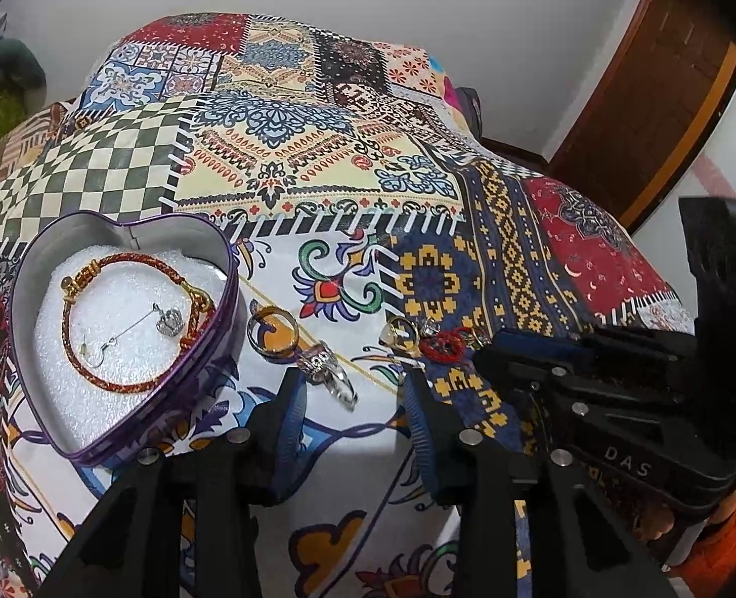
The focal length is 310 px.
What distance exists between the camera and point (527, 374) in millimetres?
127

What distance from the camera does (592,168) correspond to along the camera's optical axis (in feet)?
4.687

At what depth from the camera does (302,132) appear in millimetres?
171

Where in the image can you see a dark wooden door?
(657,104)

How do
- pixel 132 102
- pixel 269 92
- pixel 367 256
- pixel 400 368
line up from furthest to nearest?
pixel 269 92 > pixel 132 102 > pixel 367 256 > pixel 400 368

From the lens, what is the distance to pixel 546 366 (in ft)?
0.417

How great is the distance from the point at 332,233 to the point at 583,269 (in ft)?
0.640

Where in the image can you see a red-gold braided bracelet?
[118, 379]

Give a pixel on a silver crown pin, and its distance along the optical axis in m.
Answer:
[172, 323], 0.092 m

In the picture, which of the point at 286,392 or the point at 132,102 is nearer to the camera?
the point at 286,392

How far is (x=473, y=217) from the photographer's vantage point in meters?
0.190

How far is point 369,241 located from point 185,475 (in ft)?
0.436

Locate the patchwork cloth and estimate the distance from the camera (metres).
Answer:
(334, 175), 0.161 metres

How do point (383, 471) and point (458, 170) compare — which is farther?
point (458, 170)

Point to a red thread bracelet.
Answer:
(444,348)

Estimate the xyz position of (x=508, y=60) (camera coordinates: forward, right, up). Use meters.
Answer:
(1.156, 0.759, 1.258)

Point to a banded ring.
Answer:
(272,332)

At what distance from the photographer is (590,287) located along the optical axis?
0.633ft

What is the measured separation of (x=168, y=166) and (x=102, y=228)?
2.62 inches

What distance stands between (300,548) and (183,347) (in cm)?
7.9

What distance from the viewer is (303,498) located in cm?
8.9

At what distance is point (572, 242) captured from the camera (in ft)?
0.717

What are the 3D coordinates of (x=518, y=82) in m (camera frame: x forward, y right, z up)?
(1.286, 0.864, 1.215)
